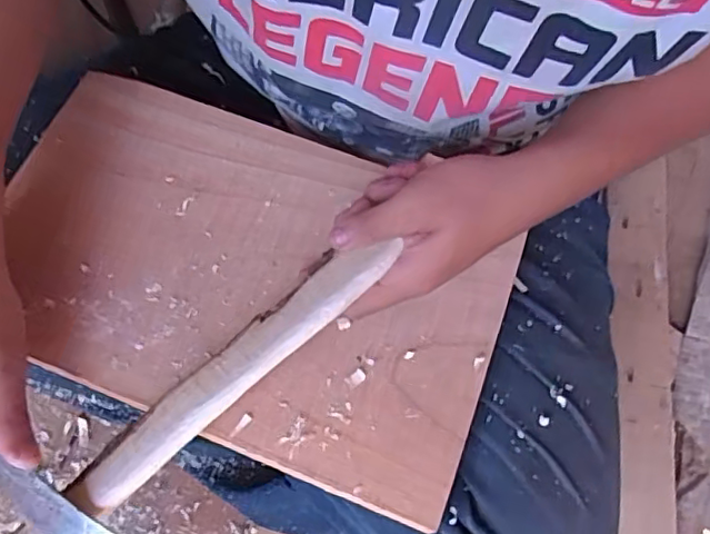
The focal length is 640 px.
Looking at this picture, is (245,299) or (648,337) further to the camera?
(648,337)

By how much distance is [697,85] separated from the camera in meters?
0.362

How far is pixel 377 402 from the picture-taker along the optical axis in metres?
0.371

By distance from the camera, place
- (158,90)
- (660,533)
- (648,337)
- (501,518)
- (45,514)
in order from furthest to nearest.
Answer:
(648,337), (660,533), (158,90), (501,518), (45,514)

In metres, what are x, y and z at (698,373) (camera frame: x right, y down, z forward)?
(0.321, 0.100, 0.613)

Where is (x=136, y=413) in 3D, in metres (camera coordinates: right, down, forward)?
(-0.173, 0.115, 0.496)

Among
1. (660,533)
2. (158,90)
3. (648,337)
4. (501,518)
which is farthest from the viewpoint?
(648,337)

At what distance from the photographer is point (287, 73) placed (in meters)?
0.398

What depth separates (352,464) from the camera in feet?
1.169

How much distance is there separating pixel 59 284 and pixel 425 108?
0.808 ft

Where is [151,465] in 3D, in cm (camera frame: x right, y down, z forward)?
(-10.5, 10.3, 32.6)

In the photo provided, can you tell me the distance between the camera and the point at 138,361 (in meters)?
0.372

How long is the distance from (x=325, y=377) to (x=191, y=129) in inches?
7.71

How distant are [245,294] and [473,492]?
17.9 cm

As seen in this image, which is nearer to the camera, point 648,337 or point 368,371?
point 368,371

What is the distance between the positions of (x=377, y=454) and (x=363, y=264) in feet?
0.350

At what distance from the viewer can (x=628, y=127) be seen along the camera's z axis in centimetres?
35.6

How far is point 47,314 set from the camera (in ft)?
1.242

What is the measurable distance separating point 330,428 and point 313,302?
2.92 inches

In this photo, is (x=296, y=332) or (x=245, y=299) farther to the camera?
(x=245, y=299)

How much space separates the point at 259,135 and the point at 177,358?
16.4 cm

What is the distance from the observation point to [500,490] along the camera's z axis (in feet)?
1.209

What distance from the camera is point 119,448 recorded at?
0.333m
